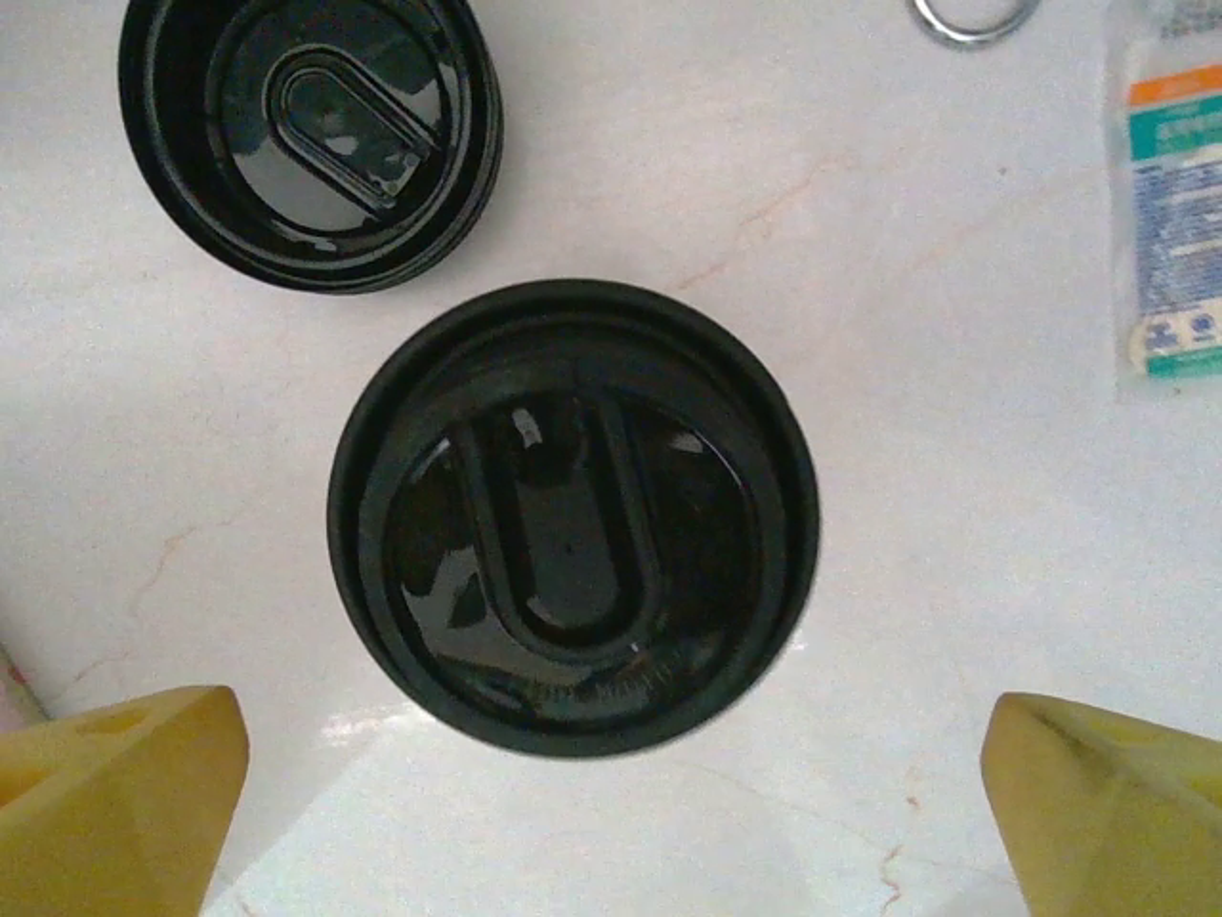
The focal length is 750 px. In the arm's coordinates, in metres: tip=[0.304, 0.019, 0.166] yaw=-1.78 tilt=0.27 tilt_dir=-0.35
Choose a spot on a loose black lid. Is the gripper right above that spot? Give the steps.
Loose black lid: pixel (310, 134)
Where the gripper would land: (609, 619)
Gap right in the picture ≈ -0.076 m
Gap up in the picture ≈ 0.096 m
Picture right, in the arm's axes = (cos(yaw), sin(yaw)) = (cos(-1.78), sin(-1.78)) = (-0.208, -0.978)
Picture up, in the arm's axes = (-sin(yaw), cos(yaw)) = (0.978, -0.208)
Move = gap right × picture right + gap up × picture up = -0.076 × (-0.208, -0.978) + 0.096 × (0.978, -0.208) = (0.110, 0.054) m
Goal = tip + move = (0.304, 0.019) + (0.110, 0.054) = (0.414, 0.073) m
Distance to move = √(0.110² + 0.054²) = 0.123 m
Lined up (within 0.02 m)? 0.123 ≥ 0.02, so no
